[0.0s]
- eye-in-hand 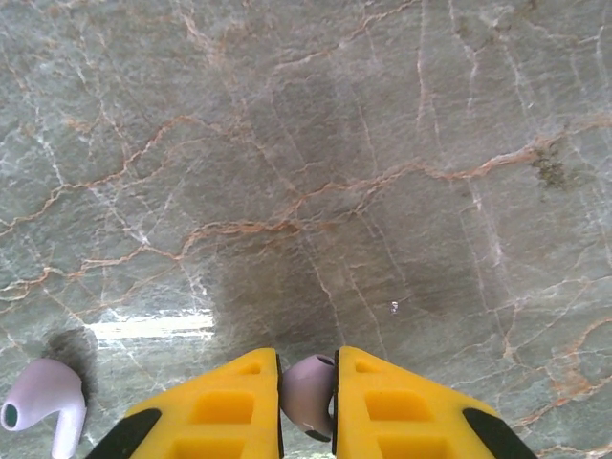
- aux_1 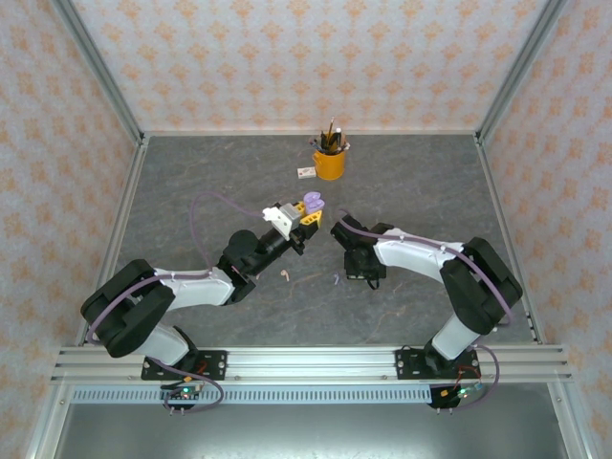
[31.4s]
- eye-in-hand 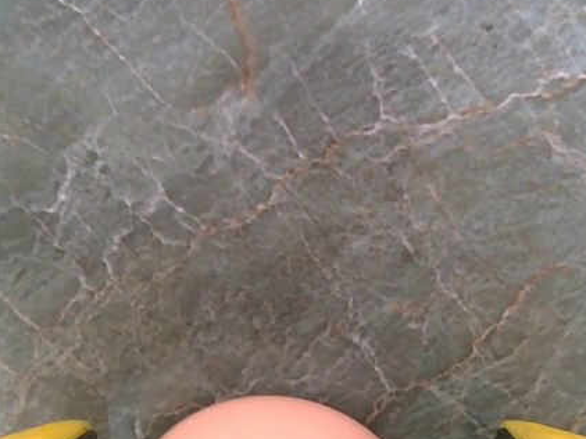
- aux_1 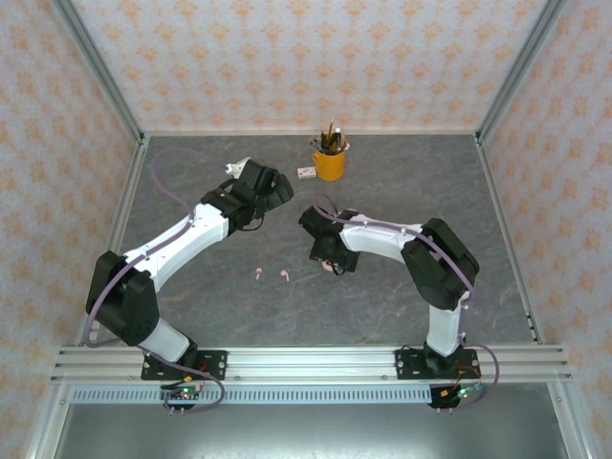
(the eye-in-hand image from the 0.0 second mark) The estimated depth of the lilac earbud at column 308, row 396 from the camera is 8.7 centimeters.
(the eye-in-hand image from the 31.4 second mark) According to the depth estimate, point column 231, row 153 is 8.5 centimeters from the camera.
